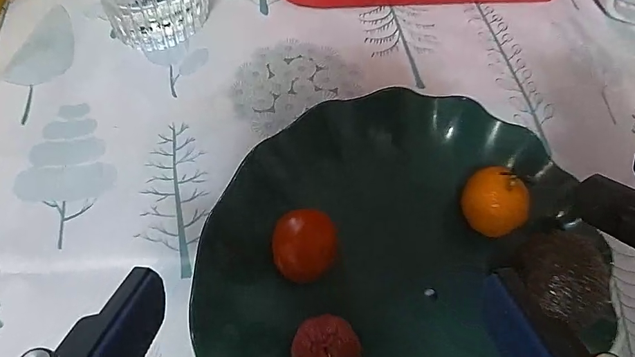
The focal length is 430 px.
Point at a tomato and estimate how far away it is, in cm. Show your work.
Pixel: (303, 240)
Endpoints: (304, 209), (304, 282)
Size in pixels = 282 − 209 = 73 px
Real size ≈ 3.6 cm
Depth = focal length × real size / size in pixels = 430 × 3.6 / 73 = 21.2 cm
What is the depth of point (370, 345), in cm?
20.3
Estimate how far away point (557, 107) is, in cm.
29.4
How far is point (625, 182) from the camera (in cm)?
27.1
